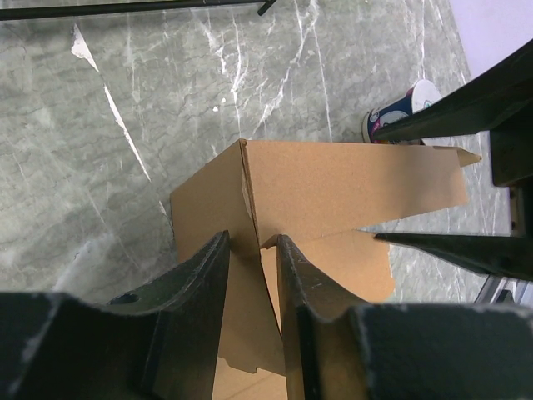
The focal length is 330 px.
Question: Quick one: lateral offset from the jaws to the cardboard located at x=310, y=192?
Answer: About 2.8 cm right.

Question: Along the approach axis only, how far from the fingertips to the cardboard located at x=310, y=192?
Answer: Roughly 2.7 cm ahead of the tips.

